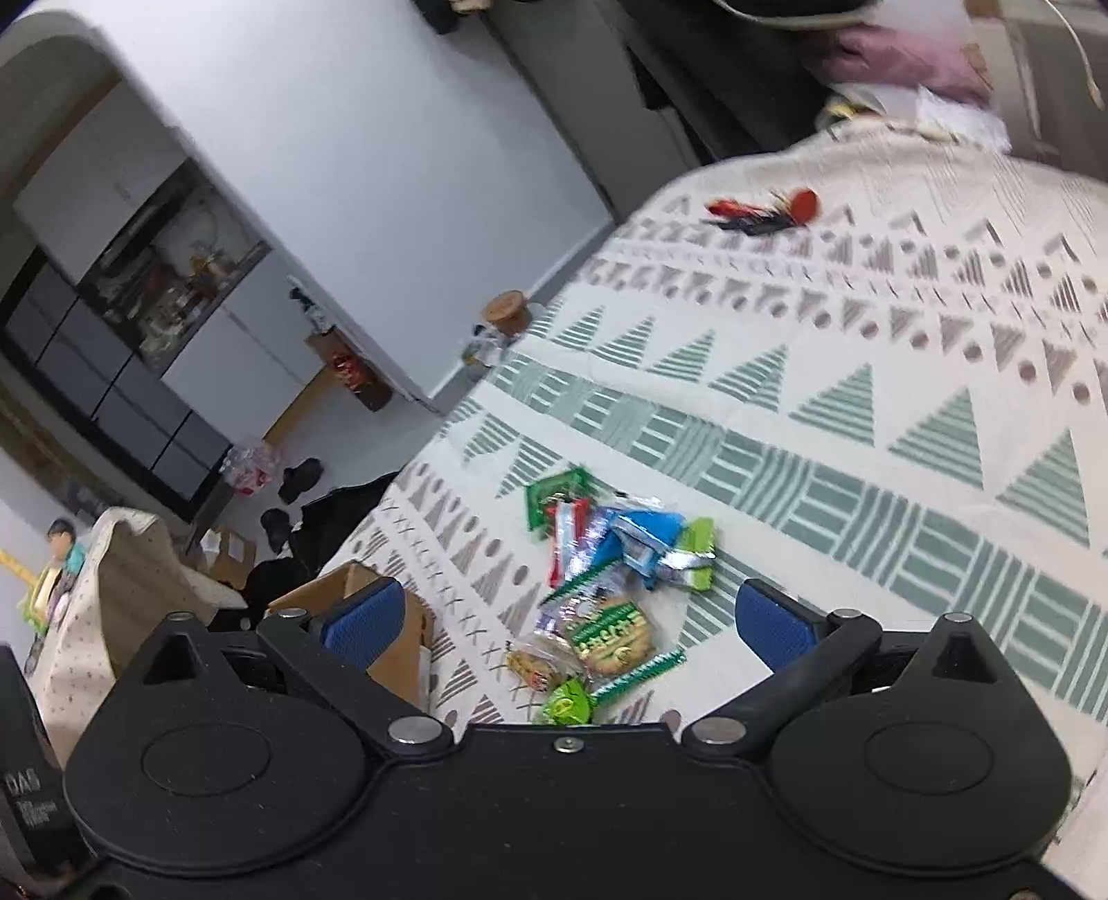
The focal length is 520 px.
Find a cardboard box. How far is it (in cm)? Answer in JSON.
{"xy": [394, 670], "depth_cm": 35.0}
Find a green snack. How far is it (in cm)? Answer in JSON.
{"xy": [575, 482], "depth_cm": 41.2}
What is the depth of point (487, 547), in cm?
44.1
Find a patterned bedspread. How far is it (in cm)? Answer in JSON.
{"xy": [879, 392], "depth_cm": 31.3}
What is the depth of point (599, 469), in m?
0.432
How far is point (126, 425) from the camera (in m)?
2.165
